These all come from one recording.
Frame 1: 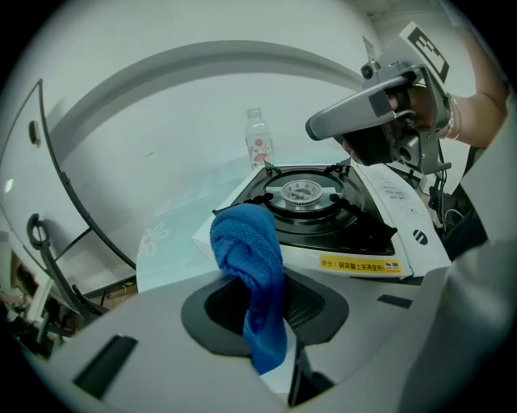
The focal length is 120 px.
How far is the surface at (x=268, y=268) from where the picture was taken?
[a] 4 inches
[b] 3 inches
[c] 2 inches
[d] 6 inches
[b]
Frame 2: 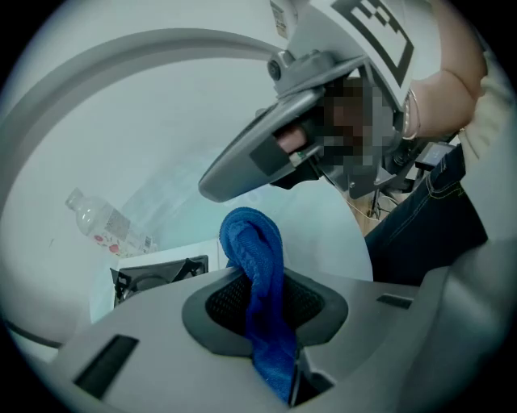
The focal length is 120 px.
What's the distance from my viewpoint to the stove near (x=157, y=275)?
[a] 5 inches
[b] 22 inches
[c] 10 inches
[a]
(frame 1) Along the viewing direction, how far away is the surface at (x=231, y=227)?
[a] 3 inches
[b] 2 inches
[a]
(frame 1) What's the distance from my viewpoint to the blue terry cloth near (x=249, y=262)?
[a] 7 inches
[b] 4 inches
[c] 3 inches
[c]
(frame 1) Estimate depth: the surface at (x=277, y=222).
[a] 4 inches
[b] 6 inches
[b]
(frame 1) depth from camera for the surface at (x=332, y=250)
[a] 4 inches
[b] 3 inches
[a]
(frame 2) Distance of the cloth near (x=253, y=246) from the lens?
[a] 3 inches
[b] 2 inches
[a]
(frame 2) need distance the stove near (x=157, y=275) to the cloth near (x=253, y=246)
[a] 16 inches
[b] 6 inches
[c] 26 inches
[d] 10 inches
[b]
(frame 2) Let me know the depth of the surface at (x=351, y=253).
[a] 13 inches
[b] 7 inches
[b]
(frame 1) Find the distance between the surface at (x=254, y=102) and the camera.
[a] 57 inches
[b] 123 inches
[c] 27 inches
[c]
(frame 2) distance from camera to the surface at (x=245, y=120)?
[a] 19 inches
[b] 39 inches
[b]
